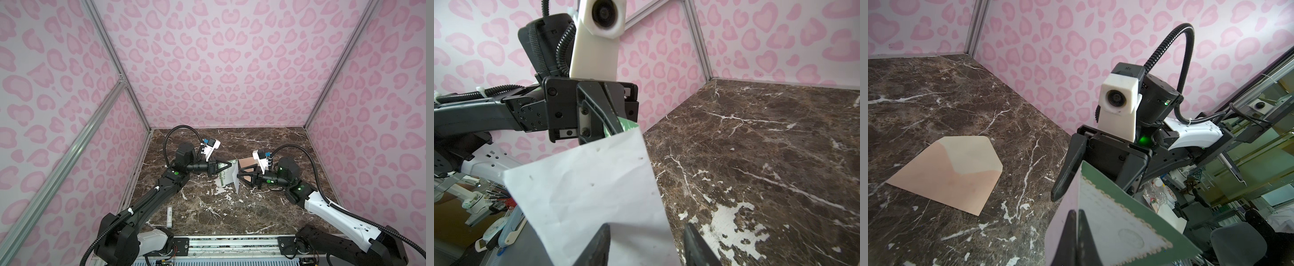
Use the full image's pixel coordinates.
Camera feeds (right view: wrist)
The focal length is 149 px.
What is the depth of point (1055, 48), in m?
0.642
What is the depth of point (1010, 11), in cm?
60.5
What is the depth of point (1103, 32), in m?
0.591
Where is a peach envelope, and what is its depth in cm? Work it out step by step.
Position in the image: (948, 170)
Opposite edges: (935, 201), (958, 136)
Apparent span = sqrt((958 - 935)**2 + (201 - 136)**2) = 69 px
True span ~ 15.1 cm
Distance = focal length * true span / apparent span = 149 * 15.1 / 69 = 32.6 cm
